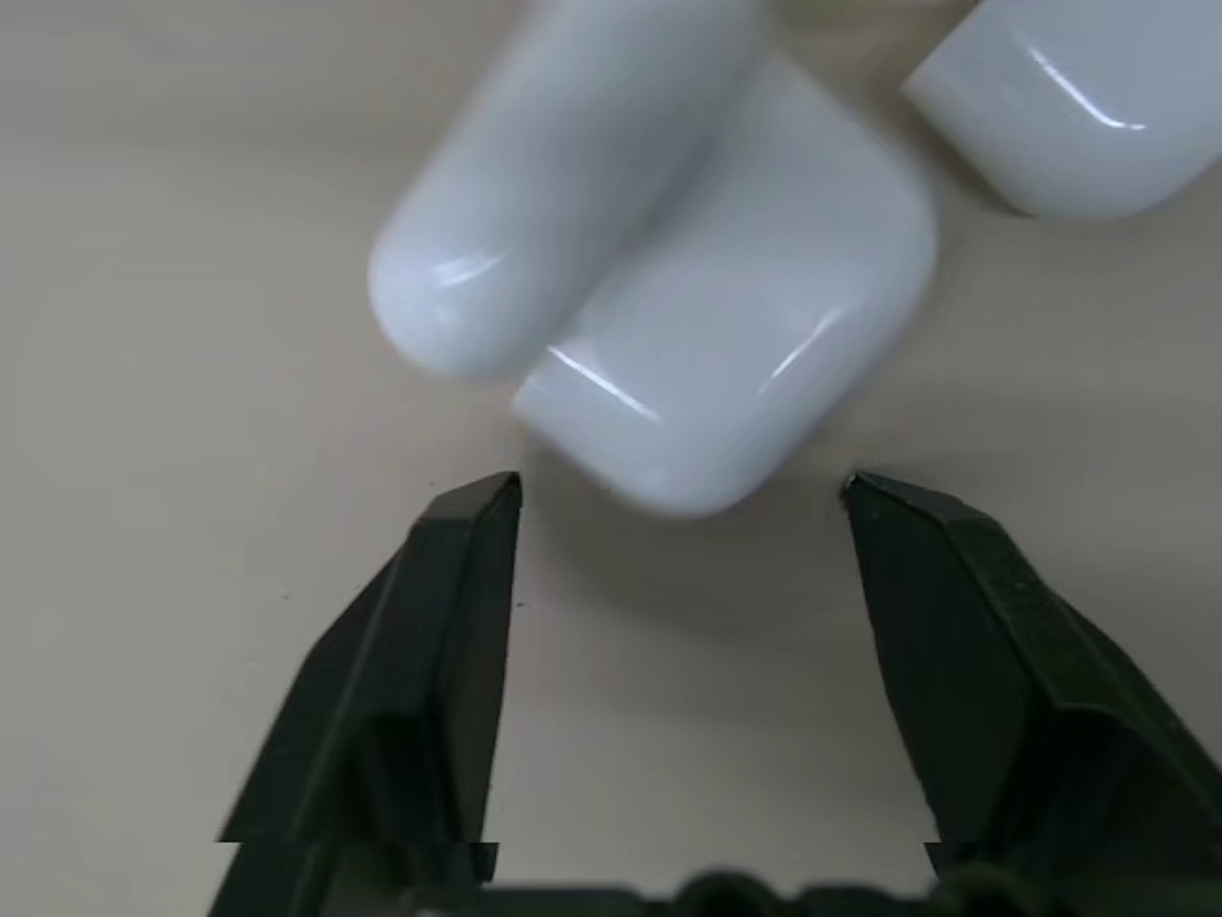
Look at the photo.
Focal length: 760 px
How long is the white case? Roughly is fine. Say it as you would aloud.

five centimetres

Range to the white case? Roughly is fine. Say it as you would aloud.

eight centimetres

Determine whether the white case is narrower than 5 centimetres. (Y/N)

Y

